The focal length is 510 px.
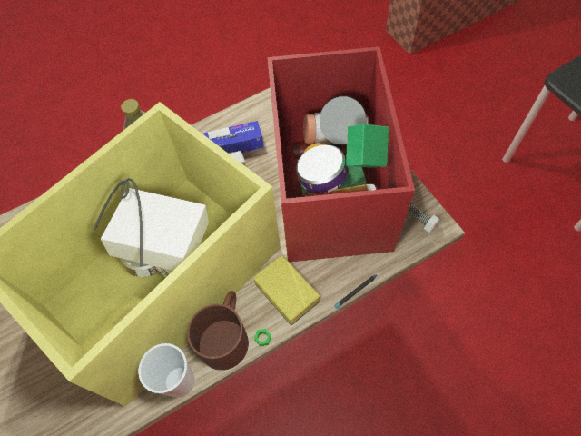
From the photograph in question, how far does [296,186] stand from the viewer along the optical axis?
1.019m

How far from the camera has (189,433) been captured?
1631 millimetres

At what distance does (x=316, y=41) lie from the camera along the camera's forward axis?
244.4cm

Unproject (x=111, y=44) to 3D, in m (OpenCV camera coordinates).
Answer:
(-0.883, -0.852, 2.488)

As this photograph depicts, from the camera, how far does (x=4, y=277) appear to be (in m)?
0.800

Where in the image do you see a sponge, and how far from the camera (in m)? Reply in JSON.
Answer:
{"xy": [286, 290], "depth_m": 0.883}

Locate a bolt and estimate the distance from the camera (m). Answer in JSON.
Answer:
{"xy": [424, 218], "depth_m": 0.953}

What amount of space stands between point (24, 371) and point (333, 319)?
1109mm

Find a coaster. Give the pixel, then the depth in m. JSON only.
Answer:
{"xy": [340, 118], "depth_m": 0.924}

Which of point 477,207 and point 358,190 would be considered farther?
point 477,207

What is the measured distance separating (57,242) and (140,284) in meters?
0.163

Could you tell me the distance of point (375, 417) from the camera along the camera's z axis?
1.632 meters

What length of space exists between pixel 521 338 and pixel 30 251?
156.3 centimetres

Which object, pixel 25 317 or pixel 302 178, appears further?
pixel 302 178

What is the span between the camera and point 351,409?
164.7cm

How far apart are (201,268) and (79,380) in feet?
0.708

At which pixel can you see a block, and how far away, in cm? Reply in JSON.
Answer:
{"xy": [367, 145], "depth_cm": 80.3}

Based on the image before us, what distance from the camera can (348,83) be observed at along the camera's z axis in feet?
3.143

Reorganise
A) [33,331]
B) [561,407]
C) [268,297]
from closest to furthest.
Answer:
[33,331], [268,297], [561,407]

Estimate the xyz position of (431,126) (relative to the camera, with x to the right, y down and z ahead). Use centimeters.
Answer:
(60.7, -39.3, 217.4)

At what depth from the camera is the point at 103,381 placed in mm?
716
